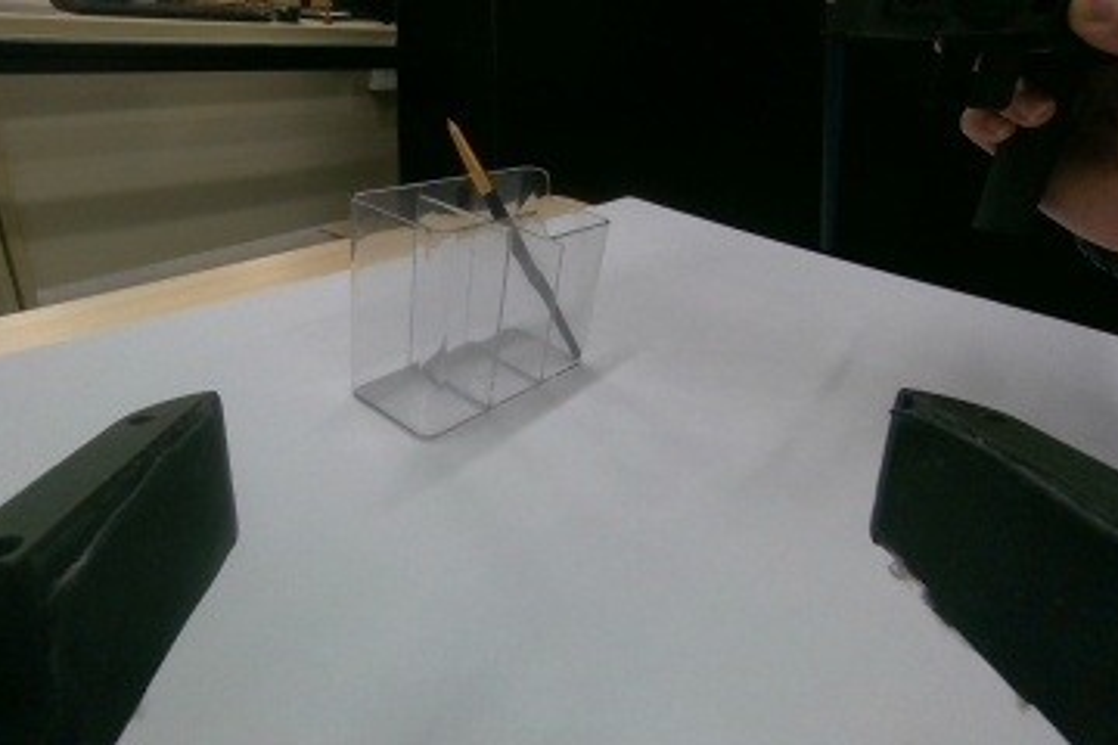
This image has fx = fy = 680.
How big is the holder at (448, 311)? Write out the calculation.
Actual size ≈ 11.6 cm
Edges: (479, 187), (479, 414)
Size in the image = 414 - 187 = 227 px
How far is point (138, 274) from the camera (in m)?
1.540
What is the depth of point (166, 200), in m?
1.523
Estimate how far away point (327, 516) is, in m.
0.261
